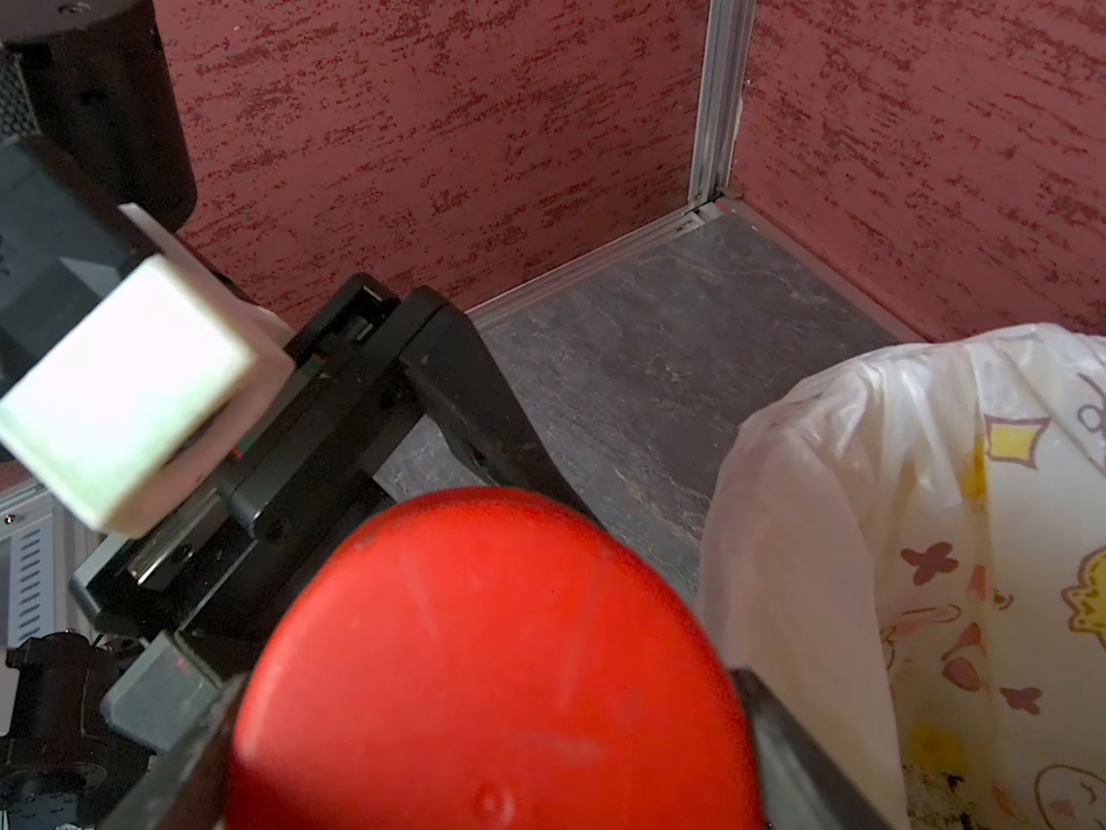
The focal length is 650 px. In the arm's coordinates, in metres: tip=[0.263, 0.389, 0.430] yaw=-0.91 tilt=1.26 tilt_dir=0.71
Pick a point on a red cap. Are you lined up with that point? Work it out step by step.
Red cap: pixel (500, 735)
Spot straight below the gripper: (485, 720)
Offset right in the image: about 0.004 m
Offset up in the image: about -0.008 m
Image right, in the arm's axes = (cos(yaw), sin(yaw)) = (cos(-0.91), sin(-0.91)) = (0.614, -0.790)
Image up, in the arm's axes = (-sin(yaw), cos(yaw)) = (0.790, 0.614)
Move = offset right * image right + offset up * image up = 0.004 * (0.614, -0.790) + (-0.008) * (0.790, 0.614) = (-0.004, -0.008) m
Target = tip + move = (0.263, 0.389) + (-0.004, -0.008) = (0.259, 0.381) m
Length of the move = sqrt((-0.004)^2 + (-0.008)^2) = 0.009 m
Lined up (within 0.02 m)? 0.009 < 0.02, so yes
